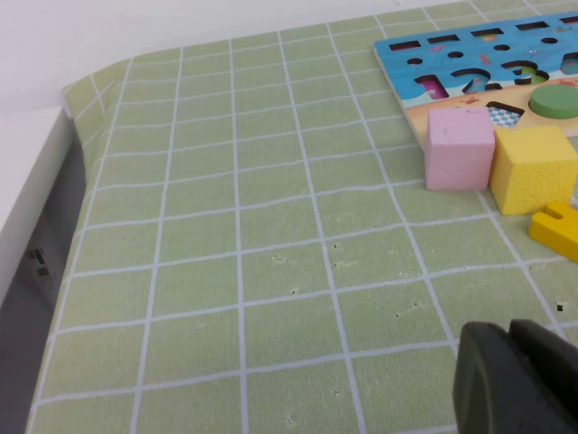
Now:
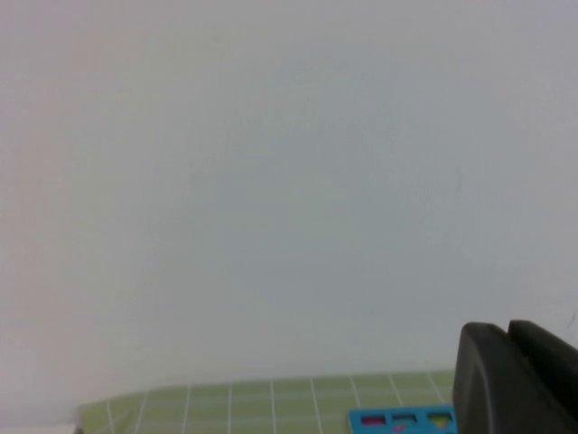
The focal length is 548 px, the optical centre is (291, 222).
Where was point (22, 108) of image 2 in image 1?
out of view
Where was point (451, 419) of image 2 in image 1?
[500, 33]
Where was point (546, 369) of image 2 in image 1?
on the gripper
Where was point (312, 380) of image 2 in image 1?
[327, 25]
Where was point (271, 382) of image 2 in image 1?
[278, 33]
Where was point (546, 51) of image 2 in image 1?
out of view
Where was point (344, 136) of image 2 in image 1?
out of view
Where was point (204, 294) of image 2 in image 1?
out of view
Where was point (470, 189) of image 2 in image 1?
out of view
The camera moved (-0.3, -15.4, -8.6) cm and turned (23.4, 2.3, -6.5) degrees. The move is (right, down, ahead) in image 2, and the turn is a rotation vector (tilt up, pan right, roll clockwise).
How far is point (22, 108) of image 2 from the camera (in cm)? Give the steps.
Match in image 1: out of view, so can't triangulate
Estimated depth ~ 55.2 cm
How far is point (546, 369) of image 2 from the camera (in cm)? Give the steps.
Match in image 1: it moves with the camera, so can't triangulate
Estimated depth ~ 9.5 cm
